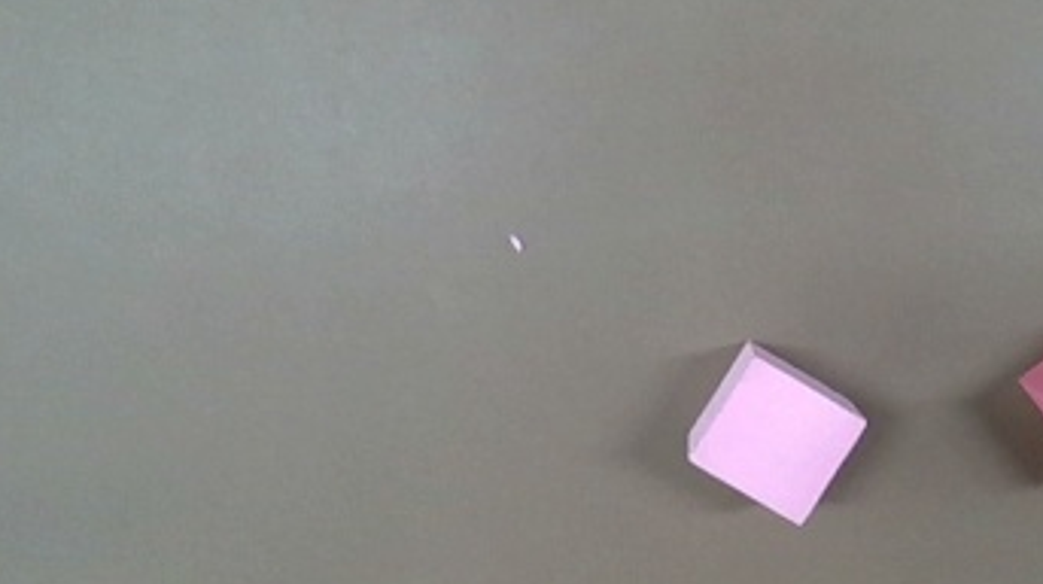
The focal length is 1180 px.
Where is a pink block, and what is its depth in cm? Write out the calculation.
Location: (776, 436)
Edge pixels: (712, 396), (834, 471)
Apparent size = √((834 - 712)² + (471 - 396)²) = 143 px
Actual size ≈ 6.7 cm
Distance = focal length × actual size / apparent size = 1180 × 6.7 / 143 = 55.3 cm
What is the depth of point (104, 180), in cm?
60.0
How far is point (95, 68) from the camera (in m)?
0.595
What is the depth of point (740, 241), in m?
0.604
